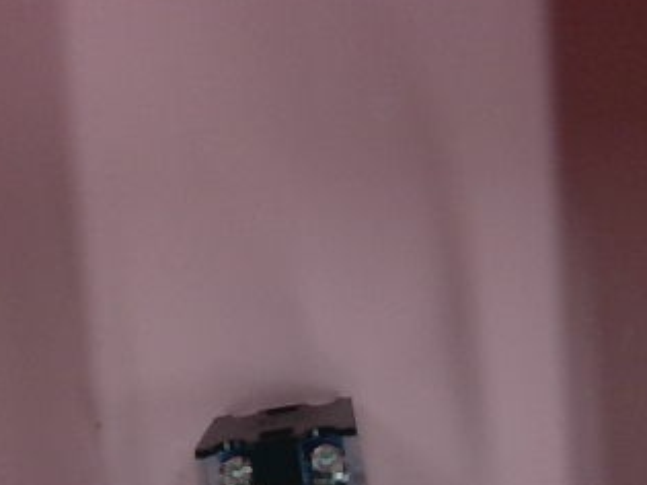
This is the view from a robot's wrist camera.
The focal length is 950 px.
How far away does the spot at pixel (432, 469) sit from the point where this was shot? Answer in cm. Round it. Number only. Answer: 20
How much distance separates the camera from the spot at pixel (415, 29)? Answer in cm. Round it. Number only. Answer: 20
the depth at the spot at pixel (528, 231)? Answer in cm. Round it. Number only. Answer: 20
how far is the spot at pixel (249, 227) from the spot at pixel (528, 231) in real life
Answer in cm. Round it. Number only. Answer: 6
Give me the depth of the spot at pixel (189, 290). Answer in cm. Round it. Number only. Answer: 20
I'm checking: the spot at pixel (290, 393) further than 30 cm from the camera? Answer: No
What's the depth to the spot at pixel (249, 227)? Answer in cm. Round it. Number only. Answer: 20
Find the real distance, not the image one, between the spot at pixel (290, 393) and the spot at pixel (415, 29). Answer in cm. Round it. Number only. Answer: 8
